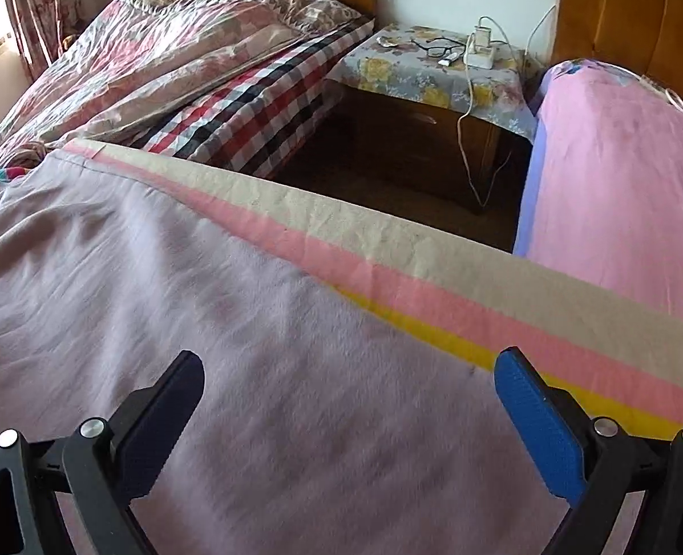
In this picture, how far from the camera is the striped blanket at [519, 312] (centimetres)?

Roughly 16.8 cm from the viewpoint.

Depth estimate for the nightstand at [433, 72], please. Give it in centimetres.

The nightstand at [433, 72] sits about 75.2 cm away.

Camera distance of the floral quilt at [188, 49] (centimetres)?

Depth: 78.2 cm.

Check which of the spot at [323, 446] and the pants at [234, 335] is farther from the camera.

The pants at [234, 335] is further away.

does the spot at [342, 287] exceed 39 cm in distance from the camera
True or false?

False

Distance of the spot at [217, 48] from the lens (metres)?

About 0.816 m from the camera.

